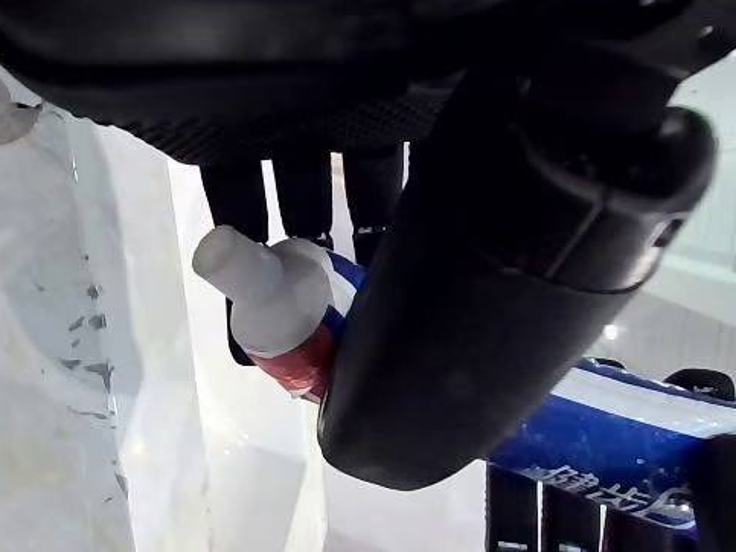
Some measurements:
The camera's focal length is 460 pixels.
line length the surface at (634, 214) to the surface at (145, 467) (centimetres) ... 20.9
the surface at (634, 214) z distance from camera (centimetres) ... 4.3
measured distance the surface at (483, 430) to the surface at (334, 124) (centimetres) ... 5.1
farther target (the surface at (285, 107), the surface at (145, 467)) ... surface at (145, 467)
